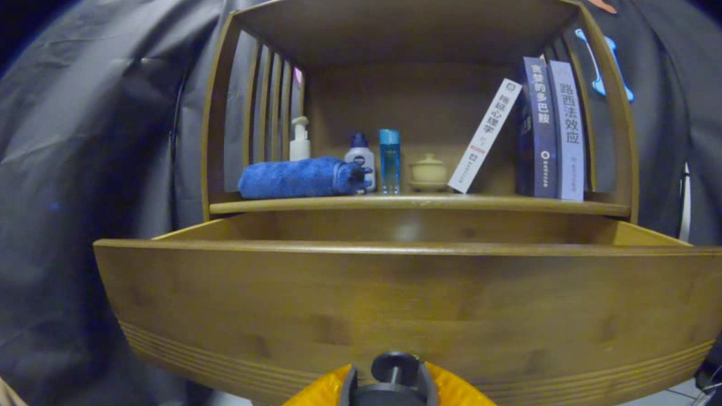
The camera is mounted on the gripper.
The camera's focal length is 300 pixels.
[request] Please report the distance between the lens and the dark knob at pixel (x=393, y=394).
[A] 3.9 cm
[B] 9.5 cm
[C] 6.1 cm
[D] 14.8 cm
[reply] B
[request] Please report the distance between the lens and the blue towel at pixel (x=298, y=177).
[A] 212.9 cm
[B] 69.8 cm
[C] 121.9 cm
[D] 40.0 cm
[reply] D
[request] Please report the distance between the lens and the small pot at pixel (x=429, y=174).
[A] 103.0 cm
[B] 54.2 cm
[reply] B
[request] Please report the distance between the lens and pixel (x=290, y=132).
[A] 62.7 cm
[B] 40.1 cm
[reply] A
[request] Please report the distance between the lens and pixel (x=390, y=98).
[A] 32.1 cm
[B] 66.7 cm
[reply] B
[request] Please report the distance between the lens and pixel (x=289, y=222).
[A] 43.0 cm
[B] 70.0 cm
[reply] A
